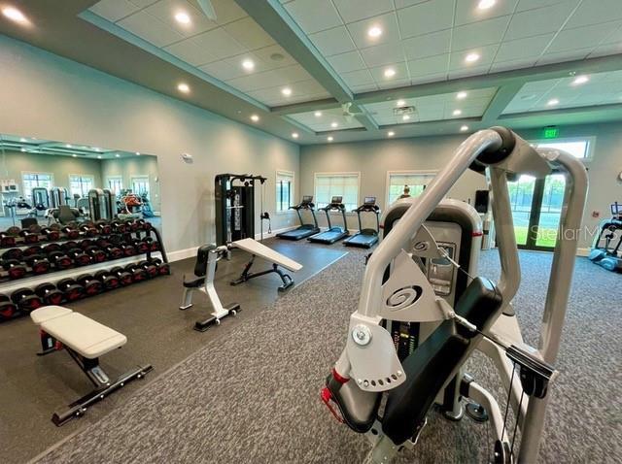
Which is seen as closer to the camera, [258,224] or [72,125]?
[72,125]

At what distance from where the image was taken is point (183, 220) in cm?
555

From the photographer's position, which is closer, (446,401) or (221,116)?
(446,401)

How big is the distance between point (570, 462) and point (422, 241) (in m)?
1.59

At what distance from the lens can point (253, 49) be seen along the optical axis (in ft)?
11.8

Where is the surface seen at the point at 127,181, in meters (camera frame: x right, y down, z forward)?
(-3.15, -0.88, 4.51)

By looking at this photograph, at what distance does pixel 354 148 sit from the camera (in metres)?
8.87

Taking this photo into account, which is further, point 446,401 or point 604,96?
point 604,96

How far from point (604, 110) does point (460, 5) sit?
16.6ft

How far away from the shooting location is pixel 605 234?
607 cm

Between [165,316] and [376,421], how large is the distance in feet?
9.02

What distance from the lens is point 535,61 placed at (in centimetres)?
367

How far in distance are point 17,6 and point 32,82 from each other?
1047 mm

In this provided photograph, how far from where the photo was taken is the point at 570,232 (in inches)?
41.8

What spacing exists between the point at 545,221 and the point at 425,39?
6328 mm

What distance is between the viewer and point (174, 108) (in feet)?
16.9

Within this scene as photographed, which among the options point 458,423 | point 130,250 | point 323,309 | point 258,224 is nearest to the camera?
point 458,423

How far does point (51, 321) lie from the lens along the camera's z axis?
208 cm

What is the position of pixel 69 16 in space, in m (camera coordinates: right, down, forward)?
(-2.54, -2.27, 2.76)

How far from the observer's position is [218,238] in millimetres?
6105

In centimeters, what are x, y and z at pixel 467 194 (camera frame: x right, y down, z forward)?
(451, -107, 753)

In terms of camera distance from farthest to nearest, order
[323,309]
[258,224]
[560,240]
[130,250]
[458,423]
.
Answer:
[258,224] > [130,250] > [323,309] > [458,423] > [560,240]

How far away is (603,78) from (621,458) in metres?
5.18
